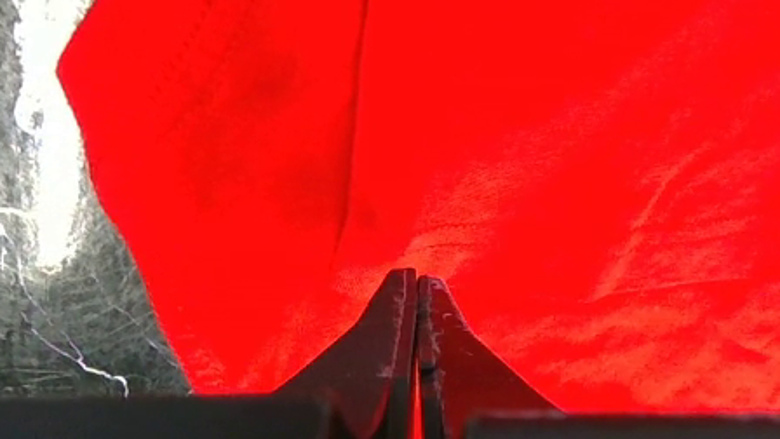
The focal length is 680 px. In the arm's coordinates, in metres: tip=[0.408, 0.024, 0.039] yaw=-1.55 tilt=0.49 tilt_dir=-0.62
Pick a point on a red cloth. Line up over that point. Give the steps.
Red cloth: at (639, 39)
Where the gripper would land: (390, 236)
Gap right in the picture ~ 0.062 m
Gap up in the picture ~ 0.046 m
Picture right, in the arm's axes = (cos(yaw), sin(yaw)) = (cos(-1.55), sin(-1.55)) = (0.021, -1.000)
Picture up, in the arm's axes = (-sin(yaw), cos(yaw)) = (1.000, 0.021)
Move = gap right * picture right + gap up * picture up = 0.062 * (0.021, -1.000) + 0.046 * (1.000, 0.021) = (0.047, -0.061) m
Goal = tip + move = (0.408, 0.024) + (0.047, -0.061) = (0.455, -0.037) m
Length of the move = sqrt(0.047**2 + (-0.061)**2) = 0.077 m
Lined up to begin with (within 0.02 m)? 0.077 >= 0.02, so no
